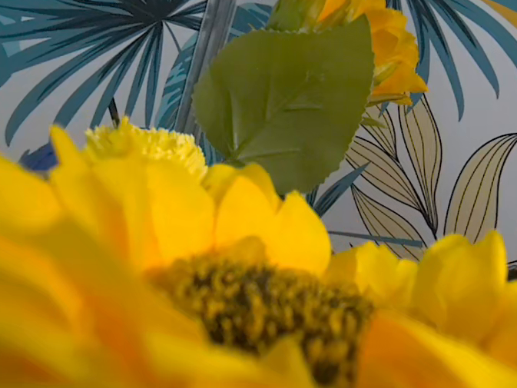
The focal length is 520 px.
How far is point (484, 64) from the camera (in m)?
0.675
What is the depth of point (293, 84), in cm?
21.1
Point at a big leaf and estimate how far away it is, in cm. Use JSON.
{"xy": [281, 94], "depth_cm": 21.5}
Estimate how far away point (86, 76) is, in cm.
71.3
